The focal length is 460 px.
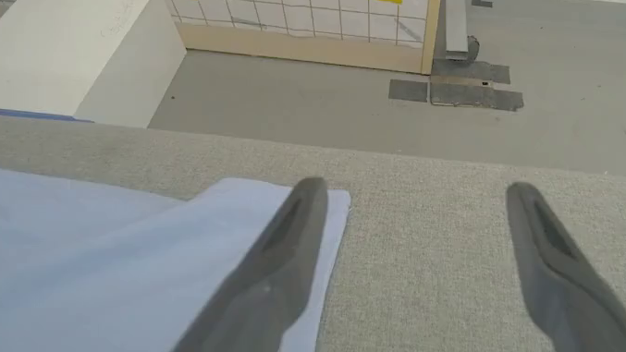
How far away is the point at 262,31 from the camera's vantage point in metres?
0.837

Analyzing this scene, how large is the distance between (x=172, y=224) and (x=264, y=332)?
0.751ft

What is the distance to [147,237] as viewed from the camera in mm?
295

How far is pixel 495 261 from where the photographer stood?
265mm

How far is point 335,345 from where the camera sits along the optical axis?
9.81 inches

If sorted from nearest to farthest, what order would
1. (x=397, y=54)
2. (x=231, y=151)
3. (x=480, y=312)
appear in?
(x=480, y=312) < (x=231, y=151) < (x=397, y=54)

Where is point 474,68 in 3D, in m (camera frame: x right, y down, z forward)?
(0.311, -0.207, 0.827)

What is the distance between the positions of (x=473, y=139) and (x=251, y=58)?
0.452 metres

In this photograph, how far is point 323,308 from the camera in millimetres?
259

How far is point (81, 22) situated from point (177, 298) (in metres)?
0.655

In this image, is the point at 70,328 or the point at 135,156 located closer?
the point at 70,328

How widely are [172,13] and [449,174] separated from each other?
70.2cm

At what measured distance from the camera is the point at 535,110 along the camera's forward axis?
2.500 ft

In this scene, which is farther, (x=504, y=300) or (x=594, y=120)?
(x=594, y=120)

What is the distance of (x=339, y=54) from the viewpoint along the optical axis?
83.9cm

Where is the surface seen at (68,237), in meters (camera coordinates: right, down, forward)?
(-0.141, 0.036, 0.300)

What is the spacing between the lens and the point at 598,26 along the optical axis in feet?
2.741

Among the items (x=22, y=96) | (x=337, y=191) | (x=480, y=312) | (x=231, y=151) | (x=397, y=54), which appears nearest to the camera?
(x=480, y=312)

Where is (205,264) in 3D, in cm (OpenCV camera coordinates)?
(-5.9, 5.1, 28.1)

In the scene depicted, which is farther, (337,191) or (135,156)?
(135,156)

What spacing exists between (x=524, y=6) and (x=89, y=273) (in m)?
0.902

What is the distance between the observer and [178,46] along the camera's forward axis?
893mm

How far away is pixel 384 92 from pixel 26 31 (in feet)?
1.889
